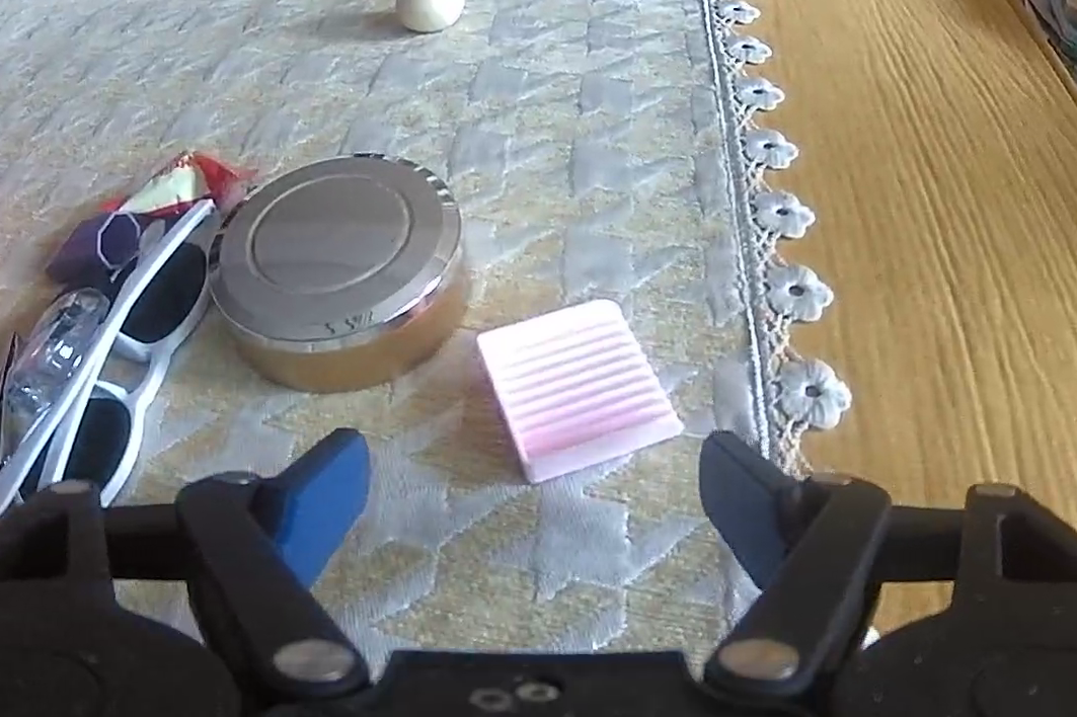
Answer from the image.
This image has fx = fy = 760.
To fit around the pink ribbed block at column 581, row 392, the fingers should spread 4 cm.
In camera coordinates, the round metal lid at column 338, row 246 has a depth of 20 cm.
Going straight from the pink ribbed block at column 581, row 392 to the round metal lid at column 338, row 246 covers 8 cm.
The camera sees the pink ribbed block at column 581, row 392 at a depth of 19 cm.
